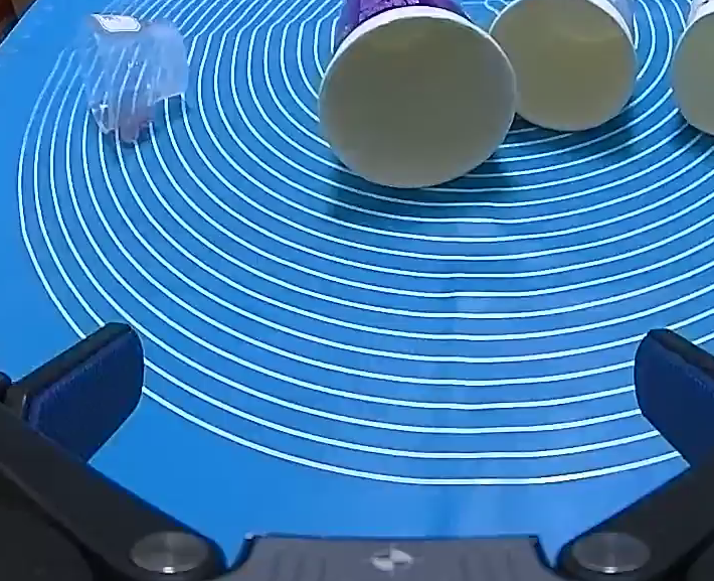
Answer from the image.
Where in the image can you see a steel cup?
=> Can't see any steel cup
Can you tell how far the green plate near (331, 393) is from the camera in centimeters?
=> Not in this picture
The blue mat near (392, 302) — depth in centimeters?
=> 28.5
